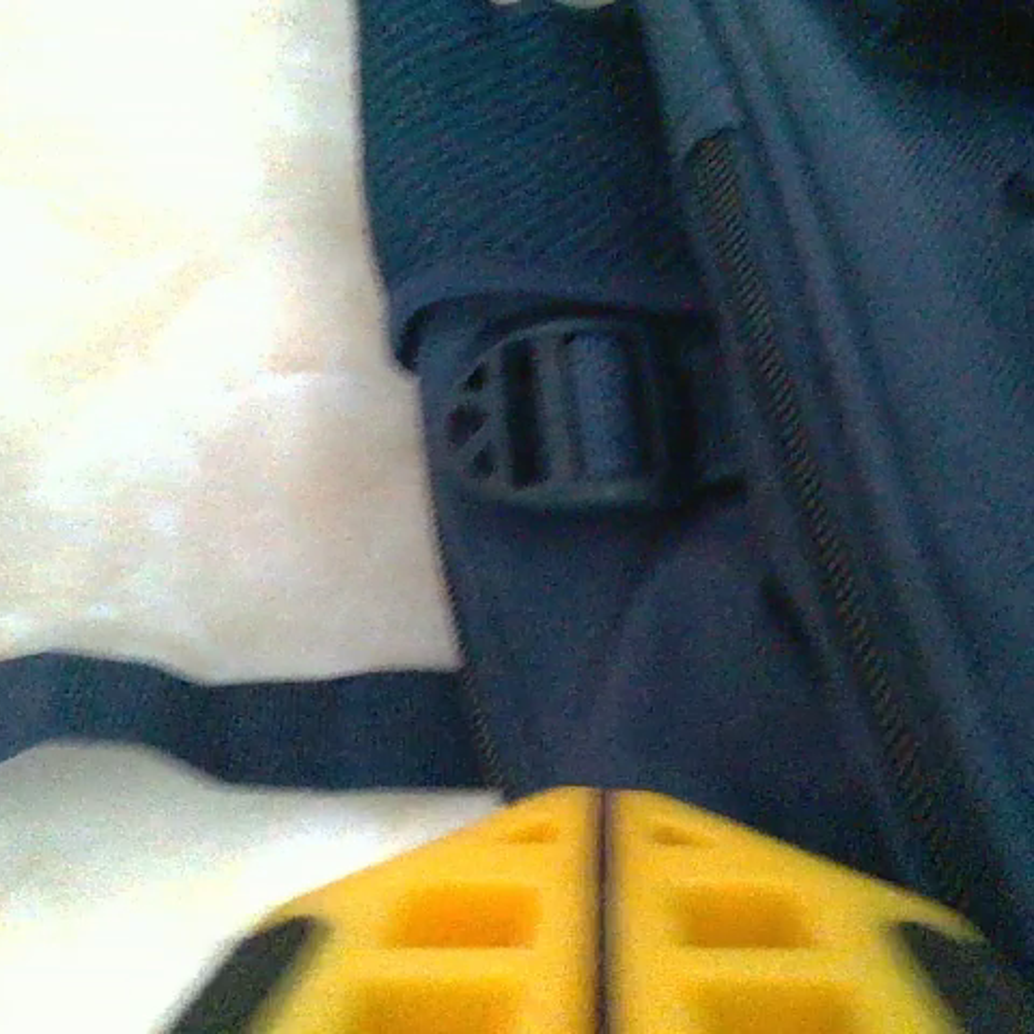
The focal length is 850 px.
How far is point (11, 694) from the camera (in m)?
0.151
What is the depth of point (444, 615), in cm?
17.6
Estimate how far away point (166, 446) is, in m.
0.173
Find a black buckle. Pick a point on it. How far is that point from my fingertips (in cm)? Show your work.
Where the fingertips would meet: pixel (604, 833), depth ≈ 9.4 cm
Black buckle: pixel (571, 418), depth ≈ 13.5 cm
Ahead = object depth − fingertip depth = 13.5 − 9.4 = 4.1 cm
Right of the fingertips ≈ -0.5 cm
Down from the fingertips ≈ -5.1 cm
Straight-line distance = √(ahead² + right² + down²) = √(4.1² + (-0.5)² + (-5.1)²) = 6.6 cm
